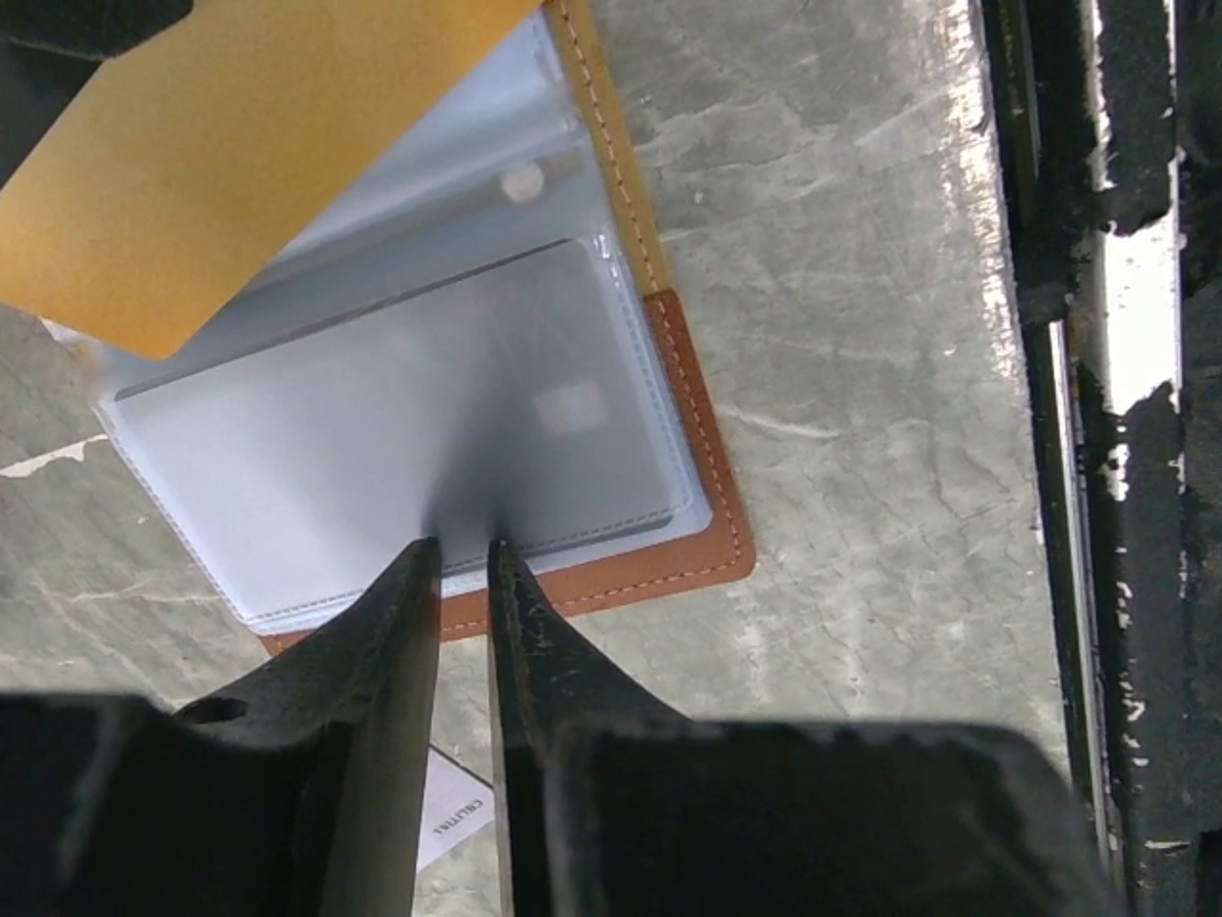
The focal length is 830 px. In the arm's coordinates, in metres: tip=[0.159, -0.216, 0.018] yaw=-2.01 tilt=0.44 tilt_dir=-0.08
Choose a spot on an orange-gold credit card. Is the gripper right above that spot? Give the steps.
Orange-gold credit card: at (92, 186)
Going straight down, the gripper lands at: (464, 559)
Gap right in the picture ≈ -0.048 m
Gap up in the picture ≈ 0.066 m
Picture right, in the arm's axes = (cos(yaw), sin(yaw)) = (cos(-2.01), sin(-2.01)) = (-0.425, -0.905)
Picture up, in the arm's axes = (-sin(yaw), cos(yaw)) = (0.905, -0.425)
Move = gap right × picture right + gap up × picture up = -0.048 × (-0.425, -0.905) + 0.066 × (0.905, -0.425) = (0.080, 0.015) m
New position = tip + move = (0.159, -0.216) + (0.080, 0.015) = (0.239, -0.201) m
Distance to move = √(0.080² + 0.015²) = 0.081 m
Lined up (within 0.02 m)? 0.081 ≥ 0.02, so no
